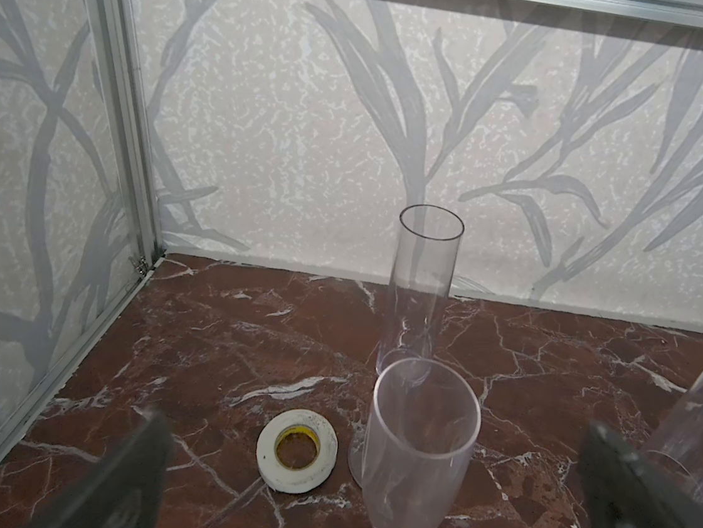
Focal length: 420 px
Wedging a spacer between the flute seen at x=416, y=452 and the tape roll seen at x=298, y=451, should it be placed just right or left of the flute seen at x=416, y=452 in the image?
left
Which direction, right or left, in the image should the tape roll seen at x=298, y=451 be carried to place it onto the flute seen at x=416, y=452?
right
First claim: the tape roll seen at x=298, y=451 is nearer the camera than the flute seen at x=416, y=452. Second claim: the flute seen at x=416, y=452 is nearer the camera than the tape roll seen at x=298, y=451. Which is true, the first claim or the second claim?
the second claim
